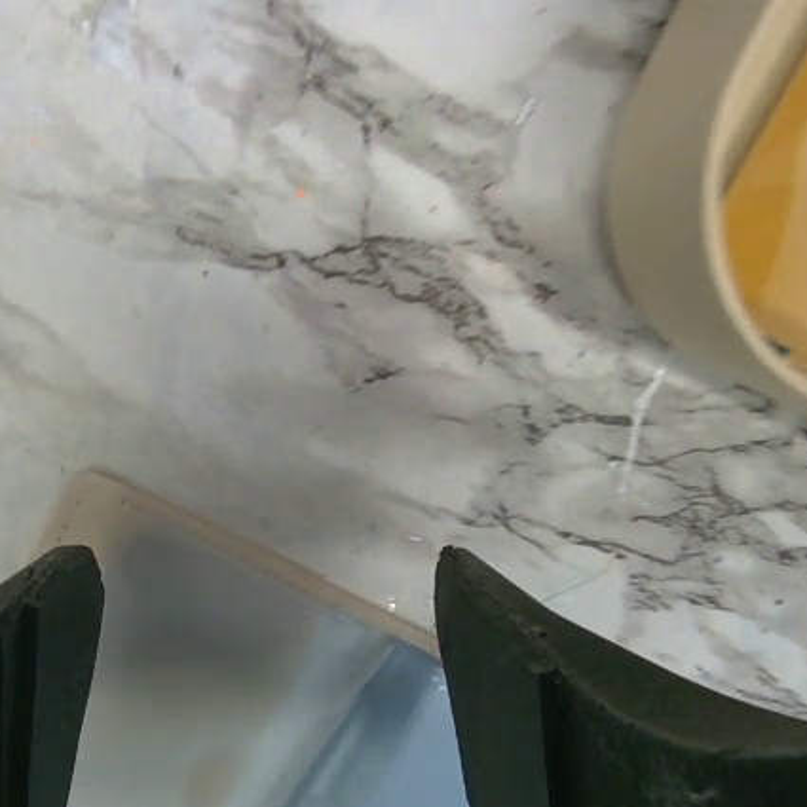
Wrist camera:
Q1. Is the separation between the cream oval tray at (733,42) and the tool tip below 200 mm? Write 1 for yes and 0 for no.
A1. 1

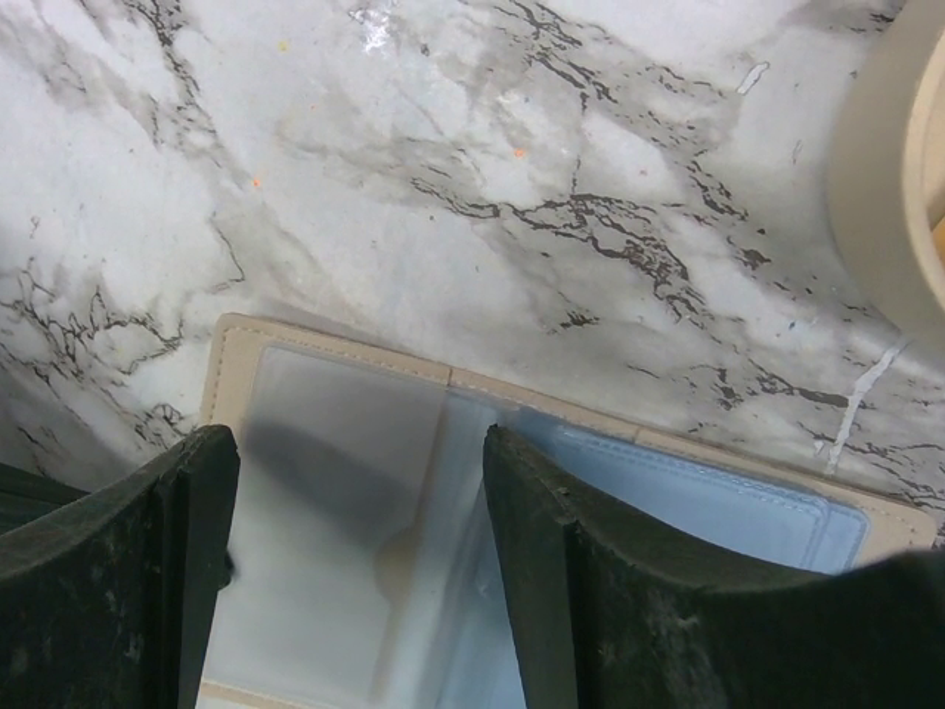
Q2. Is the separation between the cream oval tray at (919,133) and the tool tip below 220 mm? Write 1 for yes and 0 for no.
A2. 1

